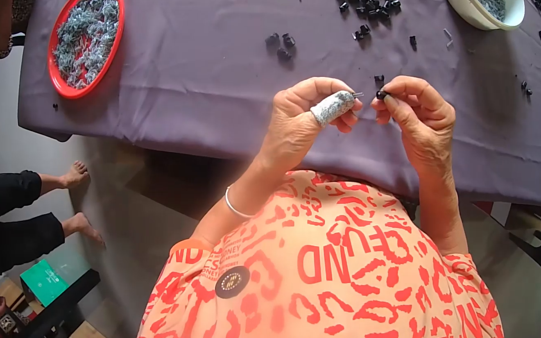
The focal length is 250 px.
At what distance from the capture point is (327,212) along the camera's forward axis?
0.917 ft

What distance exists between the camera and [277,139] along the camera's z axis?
0.860ft

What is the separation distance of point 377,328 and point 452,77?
0.37m

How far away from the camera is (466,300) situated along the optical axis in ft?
0.54

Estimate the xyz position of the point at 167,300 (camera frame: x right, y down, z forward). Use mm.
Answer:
(-105, 134, 215)

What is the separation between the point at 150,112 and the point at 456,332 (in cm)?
49.0

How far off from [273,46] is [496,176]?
0.46 meters

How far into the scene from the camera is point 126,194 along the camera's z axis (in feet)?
3.30

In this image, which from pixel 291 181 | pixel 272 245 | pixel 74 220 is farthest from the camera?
pixel 74 220

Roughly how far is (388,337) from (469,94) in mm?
376

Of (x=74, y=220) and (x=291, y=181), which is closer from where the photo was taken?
(x=291, y=181)

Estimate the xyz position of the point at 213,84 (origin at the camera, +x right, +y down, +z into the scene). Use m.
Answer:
(-0.085, -0.126, 0.357)

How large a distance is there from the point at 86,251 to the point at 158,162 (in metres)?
1.11

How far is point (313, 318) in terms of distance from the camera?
162mm

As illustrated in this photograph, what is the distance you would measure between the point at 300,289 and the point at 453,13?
0.45 m

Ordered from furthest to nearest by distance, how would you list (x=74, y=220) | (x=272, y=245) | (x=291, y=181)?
(x=74, y=220) → (x=291, y=181) → (x=272, y=245)

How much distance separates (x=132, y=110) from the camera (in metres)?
0.38

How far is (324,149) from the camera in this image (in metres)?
0.35

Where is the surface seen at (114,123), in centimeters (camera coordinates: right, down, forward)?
(-28.0, -8.2, 38.6)

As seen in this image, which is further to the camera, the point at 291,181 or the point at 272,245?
the point at 291,181

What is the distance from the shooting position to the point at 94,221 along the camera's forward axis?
1.07m

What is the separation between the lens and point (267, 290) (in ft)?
0.62
